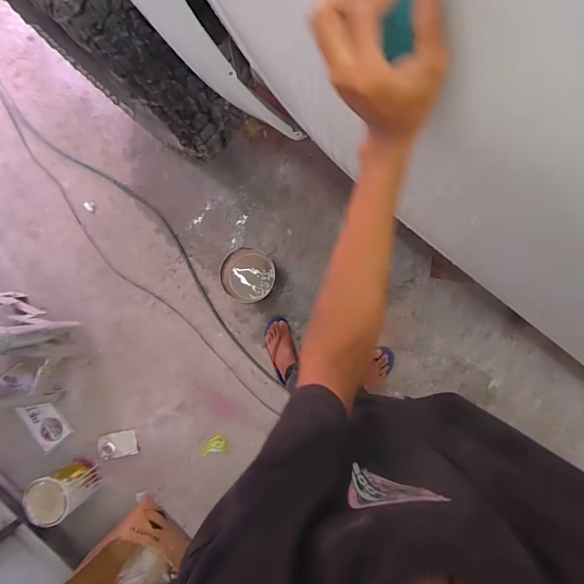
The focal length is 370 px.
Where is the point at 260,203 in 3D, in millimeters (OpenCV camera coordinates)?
(-131, -367, 1557)

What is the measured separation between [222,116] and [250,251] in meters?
0.464

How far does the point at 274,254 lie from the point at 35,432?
1.251 metres

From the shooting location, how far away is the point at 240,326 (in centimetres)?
157.0

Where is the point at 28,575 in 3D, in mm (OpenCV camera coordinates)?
(-977, 1052, 1385)

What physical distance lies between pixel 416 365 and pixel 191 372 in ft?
3.095

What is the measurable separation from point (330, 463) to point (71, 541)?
1743 millimetres

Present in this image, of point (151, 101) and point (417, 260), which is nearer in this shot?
point (151, 101)

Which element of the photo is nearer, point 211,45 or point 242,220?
point 211,45

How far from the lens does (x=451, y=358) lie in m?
1.488

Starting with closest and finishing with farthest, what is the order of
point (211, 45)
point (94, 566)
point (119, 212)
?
1. point (211, 45)
2. point (94, 566)
3. point (119, 212)

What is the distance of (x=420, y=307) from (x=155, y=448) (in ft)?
4.131

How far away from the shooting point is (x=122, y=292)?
162.6cm

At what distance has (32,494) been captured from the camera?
1366 millimetres

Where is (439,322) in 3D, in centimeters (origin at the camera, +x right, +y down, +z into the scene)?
(59.1, 12.2, 149.9)

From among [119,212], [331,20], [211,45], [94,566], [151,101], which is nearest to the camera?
[331,20]

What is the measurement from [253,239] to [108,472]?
116.1 centimetres

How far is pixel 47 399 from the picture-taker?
4.915ft

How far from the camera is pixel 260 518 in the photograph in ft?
0.833

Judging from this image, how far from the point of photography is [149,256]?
5.230ft

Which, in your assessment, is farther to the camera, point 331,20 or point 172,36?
point 172,36

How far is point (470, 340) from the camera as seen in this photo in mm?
1477

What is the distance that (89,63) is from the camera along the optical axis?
1347 mm
